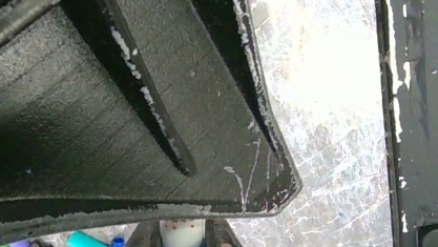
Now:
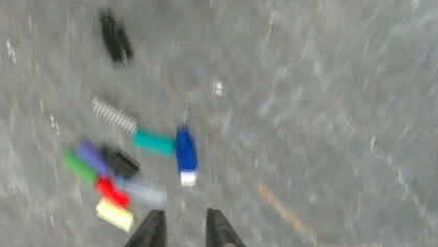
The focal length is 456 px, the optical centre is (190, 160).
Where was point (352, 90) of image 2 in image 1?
[274, 233]
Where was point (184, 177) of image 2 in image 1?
out of view
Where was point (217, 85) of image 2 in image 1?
hidden
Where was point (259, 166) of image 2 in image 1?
out of view
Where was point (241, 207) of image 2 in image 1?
out of view
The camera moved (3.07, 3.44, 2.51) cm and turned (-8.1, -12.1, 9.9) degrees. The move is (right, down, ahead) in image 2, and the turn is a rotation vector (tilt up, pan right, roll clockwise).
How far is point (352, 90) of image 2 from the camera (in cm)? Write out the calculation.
Same point in image 1: (274, 233)
Lens distortion: small
Without the rotation = (274, 233) rotated by (8.1, 12.1, -9.9) degrees = (384, 146)
Parallax in y = 146 - 90 = 56 px
Pixels from centre = 146 - 160 = -14 px
Depth = (focal length · move down - pixels from centre · move ahead) / parallax = (456 · 3.44 - (-14) · 2.51) / 56 = (1568.64 - (-35.14)) / 56 = 1603.78 / 56 = 28.6 cm
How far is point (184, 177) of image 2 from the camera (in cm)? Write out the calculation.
Same point in image 1: out of view, so can't triangulate
Estimated depth ≈ 33.7 cm
